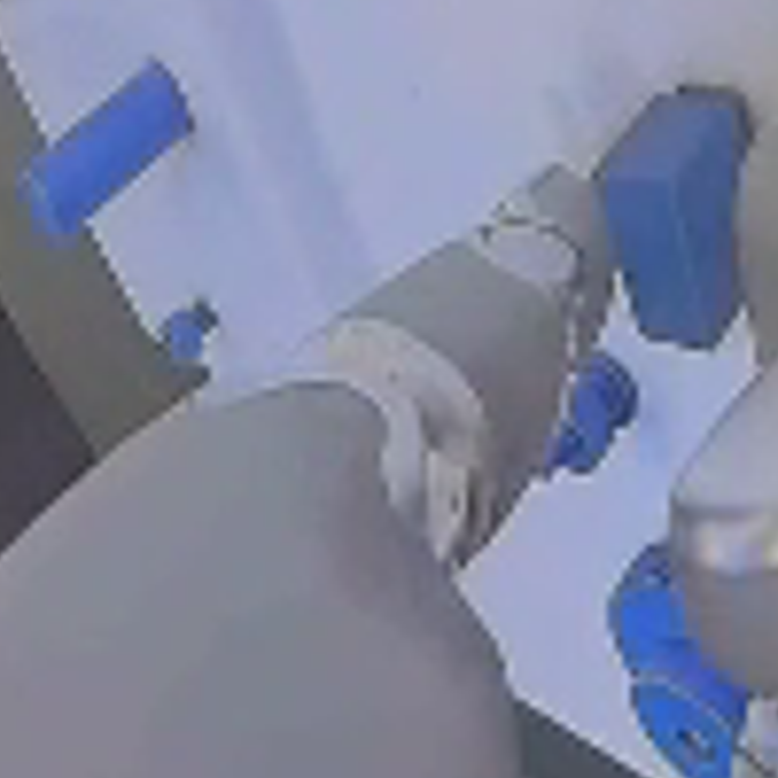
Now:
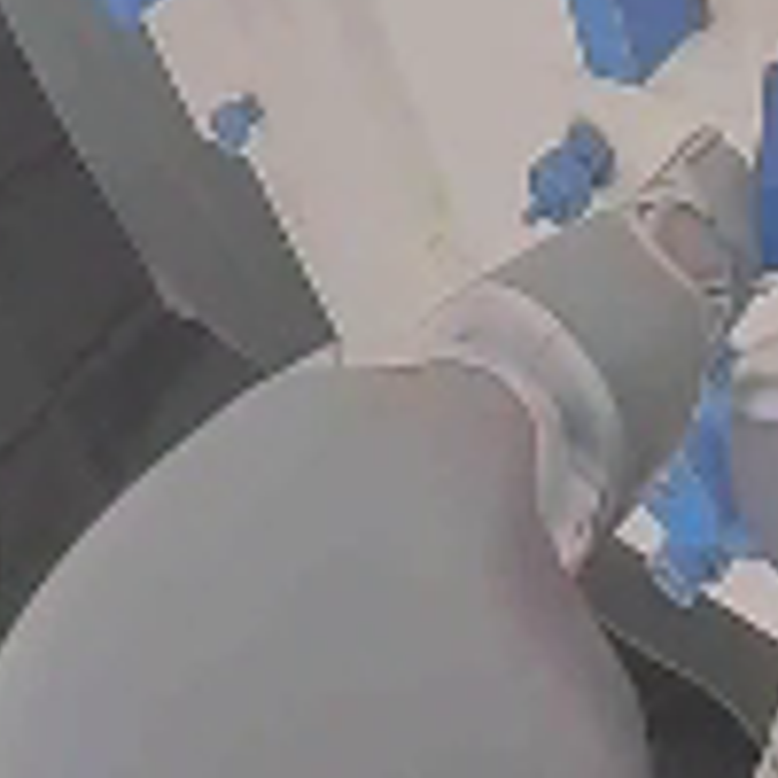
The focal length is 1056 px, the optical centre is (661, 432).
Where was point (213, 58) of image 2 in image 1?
[162, 263]
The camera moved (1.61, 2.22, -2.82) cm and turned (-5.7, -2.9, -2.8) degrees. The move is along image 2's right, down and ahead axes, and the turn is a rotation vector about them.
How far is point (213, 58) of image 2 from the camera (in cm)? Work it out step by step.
In image 1: (162, 263)
Lens distortion: too large to triangulate
Depth by eye ≈ 31.3 cm
